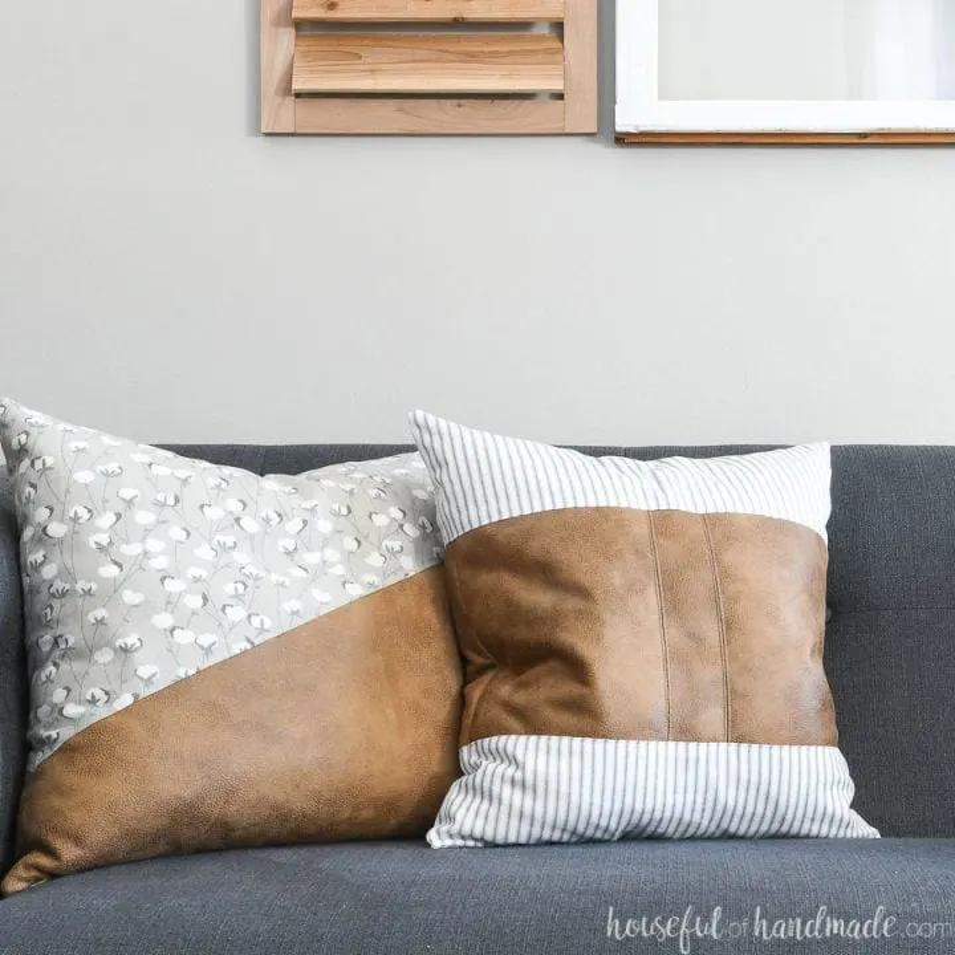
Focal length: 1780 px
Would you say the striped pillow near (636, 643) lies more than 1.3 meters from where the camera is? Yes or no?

Yes

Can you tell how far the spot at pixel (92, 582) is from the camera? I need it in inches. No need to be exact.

~75 inches

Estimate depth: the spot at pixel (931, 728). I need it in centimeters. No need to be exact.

~208 centimeters

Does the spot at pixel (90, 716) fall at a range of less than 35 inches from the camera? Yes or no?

No

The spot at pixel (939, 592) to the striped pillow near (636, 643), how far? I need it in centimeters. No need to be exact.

~45 centimeters

